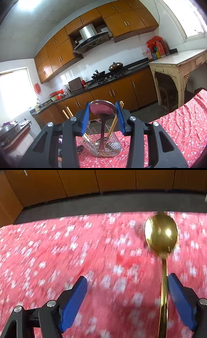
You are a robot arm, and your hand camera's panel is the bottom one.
From where this photo was taken, how far away is the gold spoon at (x=161, y=241)? Roughly is fine.
Answer: About 0.12m
Let me check the distance from the gold spoon at (x=161, y=241) to the surface at (x=74, y=236). Roughly is fine.
Answer: About 0.11m
What's the distance to the red floral tablecloth at (x=44, y=264) from the camera position? Roughly is fine.
Answer: About 0.15m
Answer this for the image: the surface at (x=183, y=207) closer to the camera than the surface at (x=177, y=325)? Write 1 for yes and 0 for no.
Answer: 0
quick q: the surface at (x=110, y=276) farther from cam than the surface at (x=152, y=309)? Write 1 for yes and 0 for no.
Answer: 1
Check: the surface at (x=74, y=236) nearer than 0.1m to camera? Write 1 for yes and 0 for no.
Answer: 0
The surface at (x=164, y=263) — depth? Roughly is fine.
Answer: About 0.12m
